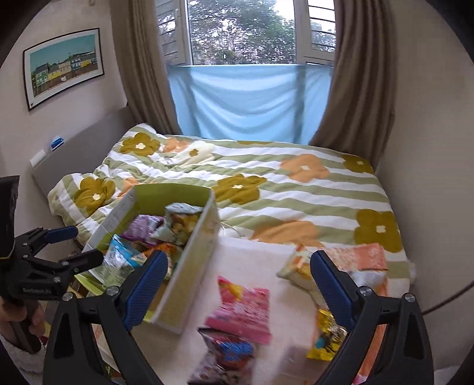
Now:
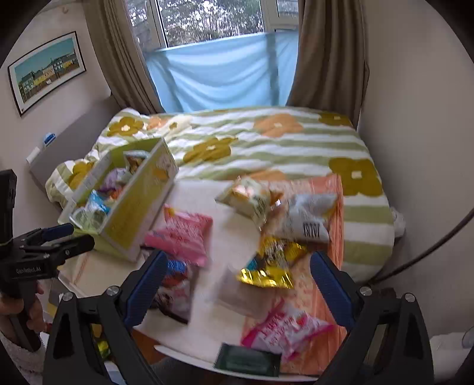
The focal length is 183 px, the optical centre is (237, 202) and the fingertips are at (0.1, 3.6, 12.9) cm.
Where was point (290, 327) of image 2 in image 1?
out of view
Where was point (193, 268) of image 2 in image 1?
[257, 345]
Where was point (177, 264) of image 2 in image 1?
[245, 347]
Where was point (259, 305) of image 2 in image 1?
[317, 373]
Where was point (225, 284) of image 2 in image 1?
[291, 360]
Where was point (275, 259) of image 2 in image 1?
[339, 337]
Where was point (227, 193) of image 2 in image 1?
[290, 269]
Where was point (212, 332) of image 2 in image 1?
out of view
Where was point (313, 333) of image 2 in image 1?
out of view
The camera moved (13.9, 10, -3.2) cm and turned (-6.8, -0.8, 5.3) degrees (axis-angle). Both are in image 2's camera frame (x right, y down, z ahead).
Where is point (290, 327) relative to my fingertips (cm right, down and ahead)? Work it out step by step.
Match in image 1: out of view, so can't triangulate
Estimated depth ≈ 20.4 cm
Right of the camera ≈ 7.5 cm
Down from the camera ≈ 17.5 cm
Offset = (right, down, depth) - fingertips = (7.5, 17.5, 20.4) - (0.1, 3.6, 12.9) = (7.4, 13.9, 7.5) cm
Between the fingers? no
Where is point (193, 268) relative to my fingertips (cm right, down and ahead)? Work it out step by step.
Match in image 1: (257, 345)
Lens distortion: too large to triangulate
Estimated depth ≈ 31.3 cm
Right of the camera ≈ -8.0 cm
Down from the camera ≈ 12.1 cm
Offset = (right, down, depth) - fingertips = (-8.0, 12.1, 31.3) - (0.1, 3.6, 12.9) = (-8.1, 8.5, 18.4) cm
Between the fingers? no
